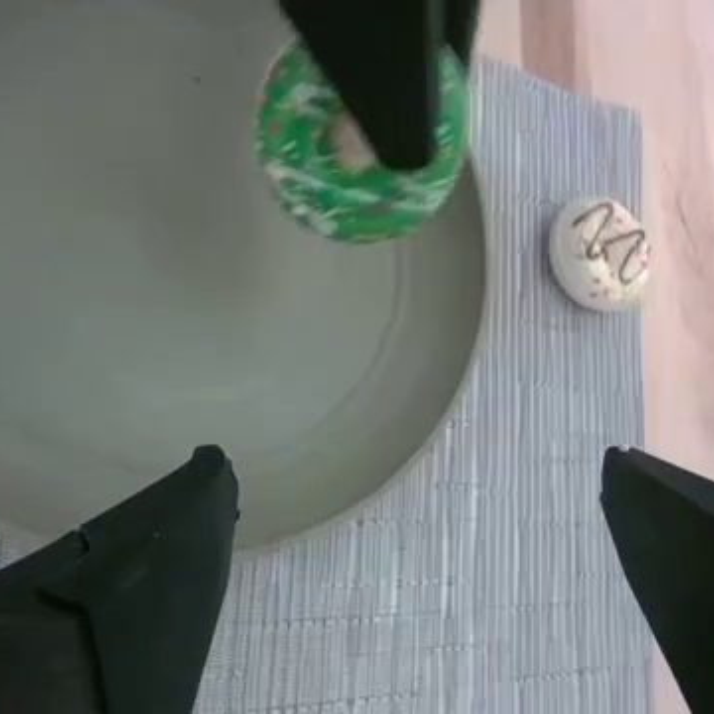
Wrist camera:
[request] to get to the green donut near (369, 205), which way does the gripper go and how far on each axis
No need to be exact. Use a full sentence.
[reply] Measured from the fingertips in the gripper frame, the green donut near (369, 205) lies 1 centimeter to the left, 4 centimeters up and 5 centimeters forward.
[request] In the direction the fingers point, how far is the small tan donut near (599, 240) ahead of the jaws? No need to be exact. Use a full sentence.
[reply] The gripper's remaining advance to be level with the small tan donut near (599, 240) is 17 centimeters.
[request] State the lateral offset of the small tan donut near (599, 240) with respect to the gripper tips. No need to be exact. Use a full sentence.
[reply] The lateral shift required before the jaws line up with the small tan donut near (599, 240) is 9 centimeters to the right.
